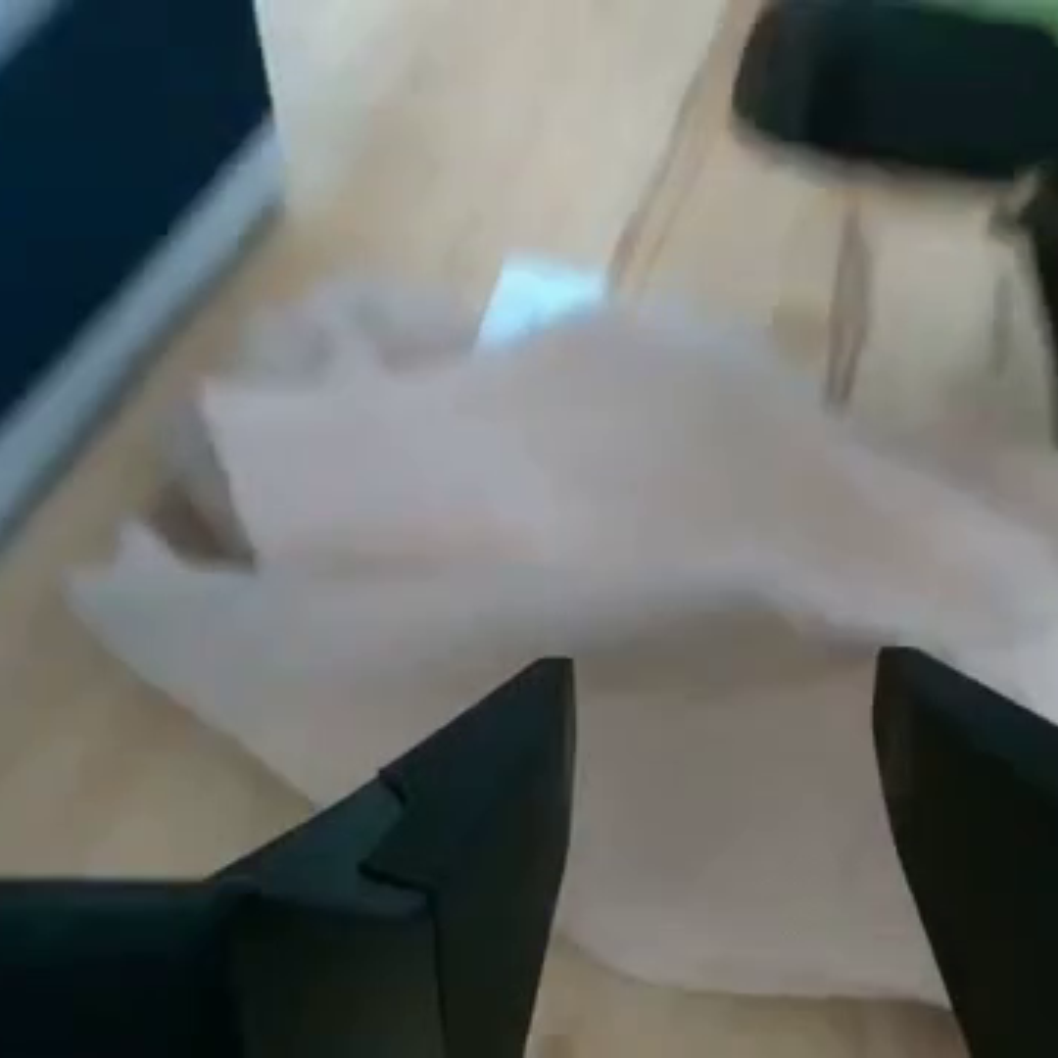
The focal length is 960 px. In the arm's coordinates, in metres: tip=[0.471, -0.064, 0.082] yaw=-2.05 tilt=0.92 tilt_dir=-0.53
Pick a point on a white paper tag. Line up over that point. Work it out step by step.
White paper tag: at (542, 289)
Where the gripper would land: (676, 875)
Offset right in the picture ≈ -0.034 m
Offset up in the picture ≈ 0.150 m
Picture right, in the arm's axes = (cos(yaw), sin(yaw)) = (cos(-2.05), sin(-2.05)) = (-0.461, -0.887)
Picture up, in the arm's axes = (-sin(yaw), cos(yaw)) = (0.887, -0.461)
Move = offset right * picture right + offset up * picture up = -0.034 * (-0.461, -0.887) + 0.150 * (0.887, -0.461) = (0.149, -0.039) m
Target = tip + move = (0.471, -0.064) + (0.149, -0.039) = (0.620, -0.103) m
Distance to move = sqrt(0.149^2 + (-0.039)^2) = 0.154 m
Lined up to begin with (within 0.02 m)? 0.154 >= 0.02, so no
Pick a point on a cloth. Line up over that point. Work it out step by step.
Cloth: at (595, 498)
Where the gripper would land: (676, 875)
Offset right in the picture ≈ -0.018 m
Offset up in the picture ≈ 0.081 m
Picture right, in the arm's axes = (cos(yaw), sin(yaw)) = (cos(-2.05), sin(-2.05)) = (-0.461, -0.887)
Picture up, in the arm's axes = (-sin(yaw), cos(yaw)) = (0.887, -0.461)
Move = offset right * picture right + offset up * picture up = -0.018 * (-0.461, -0.887) + 0.081 * (0.887, -0.461) = (0.080, -0.021) m
Target = tip + move = (0.471, -0.064) + (0.080, -0.021) = (0.551, -0.085) m
Distance to move = sqrt(0.080^2 + (-0.021)^2) = 0.083 m
Lined up to begin with (within 0.02 m)? 0.083 >= 0.02, so no
